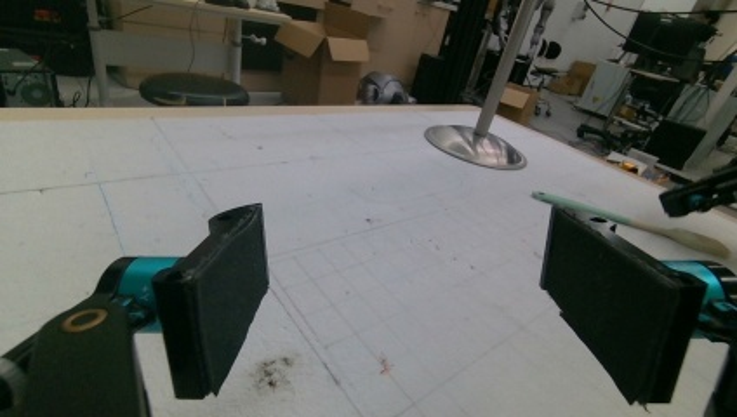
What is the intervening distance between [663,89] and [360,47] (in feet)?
8.82

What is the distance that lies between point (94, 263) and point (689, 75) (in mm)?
4014

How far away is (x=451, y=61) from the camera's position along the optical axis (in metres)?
1.60

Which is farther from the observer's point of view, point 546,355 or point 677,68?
point 677,68

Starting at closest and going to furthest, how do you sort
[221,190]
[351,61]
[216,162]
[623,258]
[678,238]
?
[623,258], [221,190], [216,162], [678,238], [351,61]

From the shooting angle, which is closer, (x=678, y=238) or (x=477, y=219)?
(x=477, y=219)

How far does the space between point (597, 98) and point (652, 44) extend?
0.60 metres

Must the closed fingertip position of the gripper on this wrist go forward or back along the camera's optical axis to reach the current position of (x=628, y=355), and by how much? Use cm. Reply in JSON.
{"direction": "back", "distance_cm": 4.3}

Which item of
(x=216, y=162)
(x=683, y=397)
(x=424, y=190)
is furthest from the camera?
(x=424, y=190)

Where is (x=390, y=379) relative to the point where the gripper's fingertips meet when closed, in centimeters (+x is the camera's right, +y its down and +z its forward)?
(0.1, 7.8, 7.2)

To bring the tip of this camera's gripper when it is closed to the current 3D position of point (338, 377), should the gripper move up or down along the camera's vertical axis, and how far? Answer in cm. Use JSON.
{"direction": "down", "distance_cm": 7.5}

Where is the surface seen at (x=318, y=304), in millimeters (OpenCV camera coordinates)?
(-28, 57, 218)

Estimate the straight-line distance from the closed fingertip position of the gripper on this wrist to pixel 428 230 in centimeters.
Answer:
20.7

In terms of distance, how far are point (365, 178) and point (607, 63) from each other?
3923 millimetres

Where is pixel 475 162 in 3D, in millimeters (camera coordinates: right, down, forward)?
(137, -56, 476)

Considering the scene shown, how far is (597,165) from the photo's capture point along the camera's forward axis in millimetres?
589

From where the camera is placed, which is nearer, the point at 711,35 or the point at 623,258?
the point at 623,258

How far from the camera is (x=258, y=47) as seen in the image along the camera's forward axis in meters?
2.24

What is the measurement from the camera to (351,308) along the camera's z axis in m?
0.22

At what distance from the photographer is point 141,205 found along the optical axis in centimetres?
26.3

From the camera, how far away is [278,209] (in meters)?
0.30

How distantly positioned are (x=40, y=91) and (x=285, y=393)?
1661 mm

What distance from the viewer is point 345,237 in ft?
0.93

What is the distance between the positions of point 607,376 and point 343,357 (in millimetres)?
155

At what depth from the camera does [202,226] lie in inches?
10.11

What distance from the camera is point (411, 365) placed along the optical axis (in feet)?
0.64

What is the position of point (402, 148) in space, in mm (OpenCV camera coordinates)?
(44, -73, 471)
